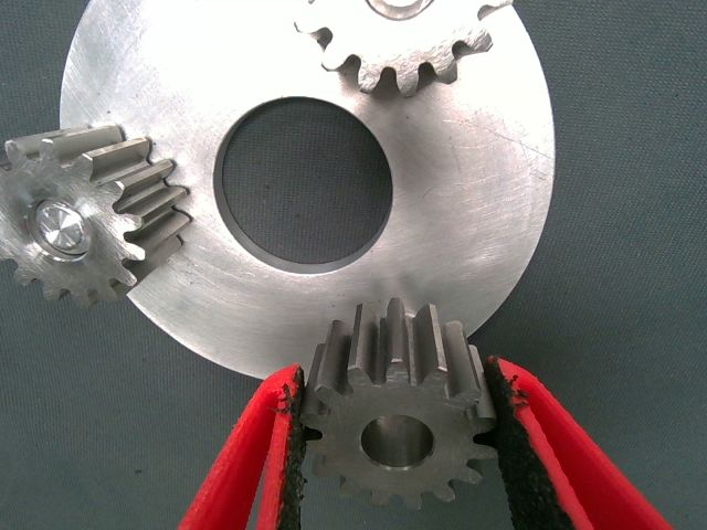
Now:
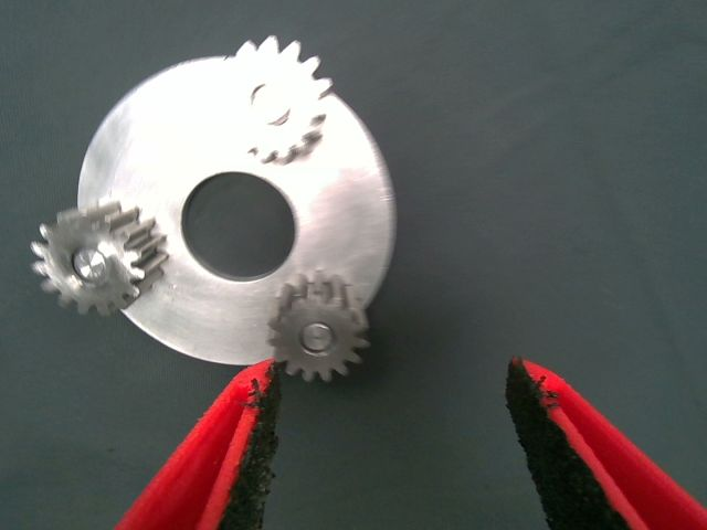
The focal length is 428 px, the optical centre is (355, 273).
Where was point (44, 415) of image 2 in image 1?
[20, 397]
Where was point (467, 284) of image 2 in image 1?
[629, 322]
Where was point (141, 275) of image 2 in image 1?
[141, 254]
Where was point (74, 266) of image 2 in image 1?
[36, 227]
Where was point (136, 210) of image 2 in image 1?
[147, 142]
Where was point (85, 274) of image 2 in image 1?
[52, 241]
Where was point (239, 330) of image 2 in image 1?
[281, 338]
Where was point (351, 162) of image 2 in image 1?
[507, 107]
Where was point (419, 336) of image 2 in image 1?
hidden
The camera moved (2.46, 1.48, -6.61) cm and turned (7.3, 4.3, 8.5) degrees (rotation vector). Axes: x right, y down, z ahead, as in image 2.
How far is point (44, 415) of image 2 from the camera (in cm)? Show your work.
Match in image 1: (20, 397)
Lens distortion: small
Without the rotation = (20, 397) rotated by (-7.3, -4.3, -8.5) degrees = (-27, 527)
Parallax in y = 527 − 415 = 112 px
Pixels from centre = 527 − 273 = 254 px
Depth = (focal length × move down − pixels from centre × move ahead) / parallax = (428 × 1.48 − 254 × (-6.61)) / 112 = (633.44 − (-1678.94)) / 112 = 2312.38 / 112 = 20.6 cm
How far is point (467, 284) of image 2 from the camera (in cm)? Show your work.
Match in image 1: (629, 322)
Lens distortion: small
Without the rotation = (629, 322) rotated by (-7.3, -4.3, -8.5) degrees = (598, 337)
Parallax in x = 598 − 467 = 131 px
Pixels from centre = 598 − 355 = 243 px
Depth = (focal length × move right − pixels from centre × move ahead) / parallax = (428 × 2.46 − 243 × (-6.61)) / 131 = (1052.88 − (-1606.23)) / 131 = 2659.11 / 131 = 20.3 cm
